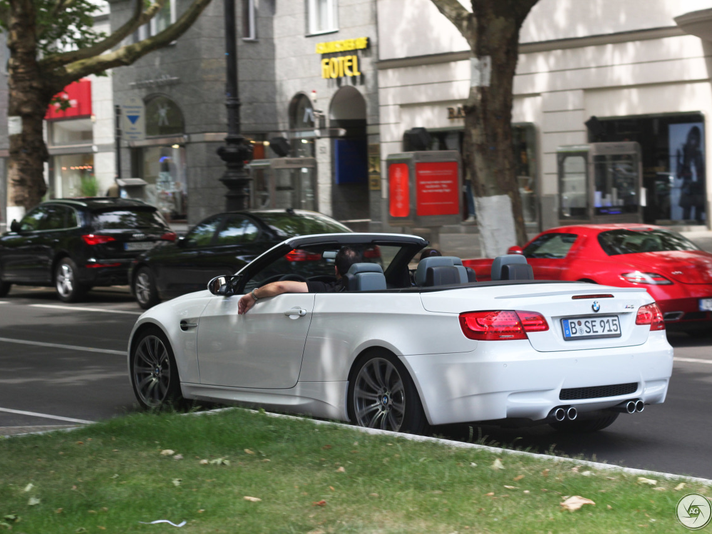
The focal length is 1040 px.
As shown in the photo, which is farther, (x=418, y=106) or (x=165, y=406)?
(x=418, y=106)

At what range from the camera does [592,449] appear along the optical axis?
647 centimetres

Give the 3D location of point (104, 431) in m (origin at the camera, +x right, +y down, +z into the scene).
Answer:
(-1.54, 1.01, 6.38)

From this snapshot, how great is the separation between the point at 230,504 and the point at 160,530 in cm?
42

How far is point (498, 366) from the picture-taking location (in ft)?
19.0

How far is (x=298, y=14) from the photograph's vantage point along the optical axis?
108 feet

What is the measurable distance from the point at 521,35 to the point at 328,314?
21.7 m

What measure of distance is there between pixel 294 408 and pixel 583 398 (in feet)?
6.39

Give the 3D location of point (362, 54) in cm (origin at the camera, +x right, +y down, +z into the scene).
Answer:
(19, -639, 3112)

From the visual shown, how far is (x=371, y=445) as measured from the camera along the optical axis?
18.6ft

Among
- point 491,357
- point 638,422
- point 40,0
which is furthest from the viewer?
point 40,0

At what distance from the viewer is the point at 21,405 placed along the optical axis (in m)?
8.44

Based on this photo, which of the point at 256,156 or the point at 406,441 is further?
the point at 256,156

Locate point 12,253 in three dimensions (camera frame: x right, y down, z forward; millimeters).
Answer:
(-6127, -246, 18554)

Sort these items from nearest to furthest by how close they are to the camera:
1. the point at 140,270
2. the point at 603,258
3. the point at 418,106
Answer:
the point at 603,258 < the point at 140,270 < the point at 418,106

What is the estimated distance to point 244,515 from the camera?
14.5ft

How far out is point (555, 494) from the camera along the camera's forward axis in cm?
466

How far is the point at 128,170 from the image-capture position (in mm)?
36122

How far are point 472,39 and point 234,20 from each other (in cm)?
540

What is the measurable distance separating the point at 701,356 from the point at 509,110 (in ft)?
18.7

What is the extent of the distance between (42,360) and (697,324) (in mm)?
7159

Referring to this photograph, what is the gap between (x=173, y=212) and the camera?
3491cm

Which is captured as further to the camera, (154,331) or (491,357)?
(154,331)
